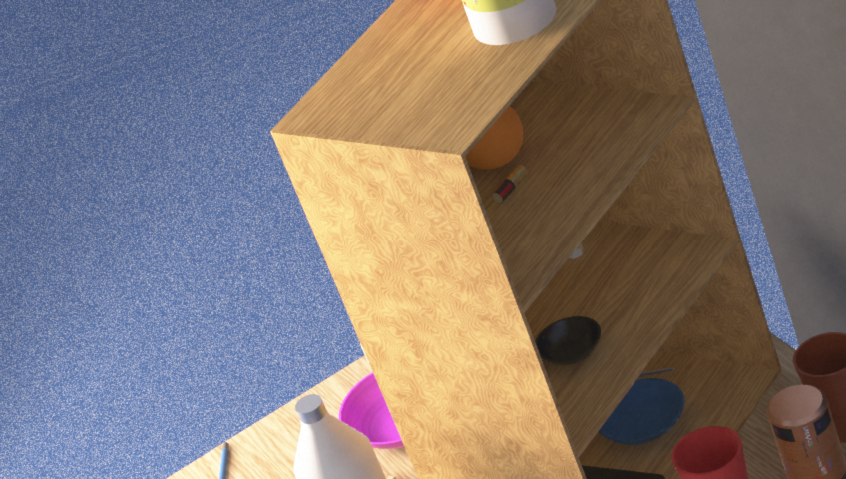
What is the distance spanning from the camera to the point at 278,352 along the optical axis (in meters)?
4.955

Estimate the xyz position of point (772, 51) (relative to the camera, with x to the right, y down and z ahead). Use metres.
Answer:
(0.438, -0.236, 3.212)

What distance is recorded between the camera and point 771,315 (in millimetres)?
4567

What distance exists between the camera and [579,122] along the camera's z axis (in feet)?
9.208

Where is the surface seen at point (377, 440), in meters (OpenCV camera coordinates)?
(-0.055, 0.245, 3.124)

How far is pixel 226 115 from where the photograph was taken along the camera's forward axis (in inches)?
226.45

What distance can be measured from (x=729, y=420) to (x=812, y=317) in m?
0.650

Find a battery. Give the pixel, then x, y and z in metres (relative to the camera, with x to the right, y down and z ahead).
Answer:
(510, 184), at (0.093, -0.059, 2.731)

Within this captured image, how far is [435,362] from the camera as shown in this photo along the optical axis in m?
2.699

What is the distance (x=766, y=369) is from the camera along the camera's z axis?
3.001 m

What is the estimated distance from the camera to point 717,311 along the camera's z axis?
298.5 centimetres

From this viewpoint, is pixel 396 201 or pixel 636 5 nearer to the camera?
pixel 396 201

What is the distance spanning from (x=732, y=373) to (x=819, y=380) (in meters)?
0.222

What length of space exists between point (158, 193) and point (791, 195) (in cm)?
242.4

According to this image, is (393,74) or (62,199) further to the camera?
(62,199)

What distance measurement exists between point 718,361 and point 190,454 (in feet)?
6.330

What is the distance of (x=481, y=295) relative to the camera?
2579 mm

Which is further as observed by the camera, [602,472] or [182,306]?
[182,306]
